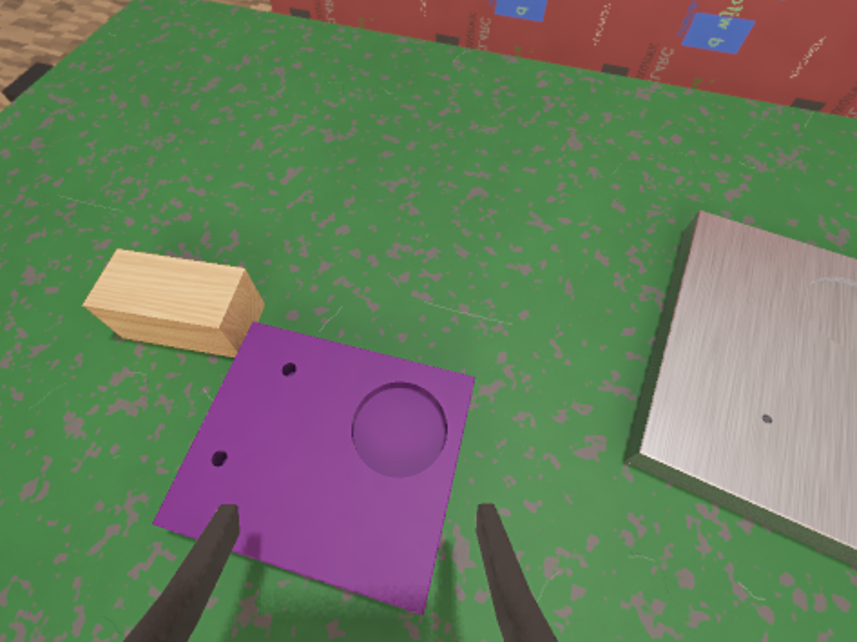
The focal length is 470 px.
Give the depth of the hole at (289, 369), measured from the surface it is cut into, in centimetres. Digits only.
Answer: 1
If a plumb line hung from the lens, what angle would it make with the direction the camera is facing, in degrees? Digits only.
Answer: 28
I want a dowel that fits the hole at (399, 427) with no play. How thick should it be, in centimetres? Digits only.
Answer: 4
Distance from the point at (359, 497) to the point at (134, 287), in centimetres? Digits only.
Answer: 14
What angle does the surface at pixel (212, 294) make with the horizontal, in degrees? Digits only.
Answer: 0
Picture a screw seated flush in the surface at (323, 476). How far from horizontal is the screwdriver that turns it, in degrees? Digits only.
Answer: 90
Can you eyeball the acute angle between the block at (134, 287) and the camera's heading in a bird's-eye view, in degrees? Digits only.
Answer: 82
